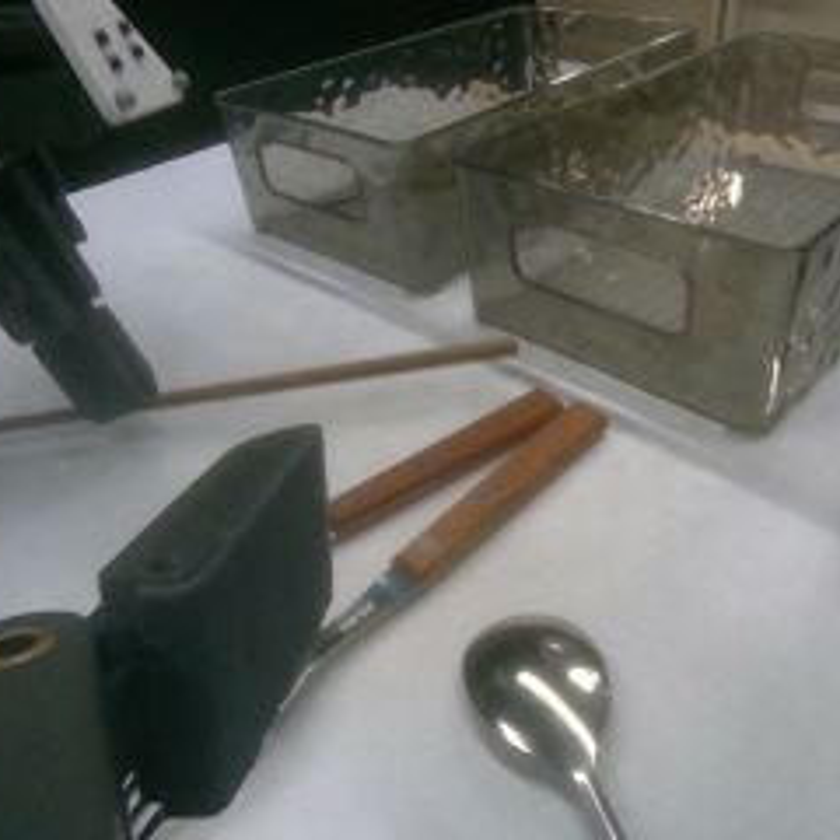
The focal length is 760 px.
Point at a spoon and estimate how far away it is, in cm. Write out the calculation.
Pixel: (533, 666)
Edge pixels: (490, 735), (605, 725)
Apparent size = sqrt((605 - 490)**2 + (735 - 725)**2) = 115 px
Real size ~ 3.0 cm
Distance = focal length * real size / apparent size = 760 * 3.0 / 115 = 19.8 cm
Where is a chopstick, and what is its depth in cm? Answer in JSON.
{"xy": [404, 362], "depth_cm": 31.3}
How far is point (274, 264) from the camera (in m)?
0.416
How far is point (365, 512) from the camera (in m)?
0.252
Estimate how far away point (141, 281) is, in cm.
40.9
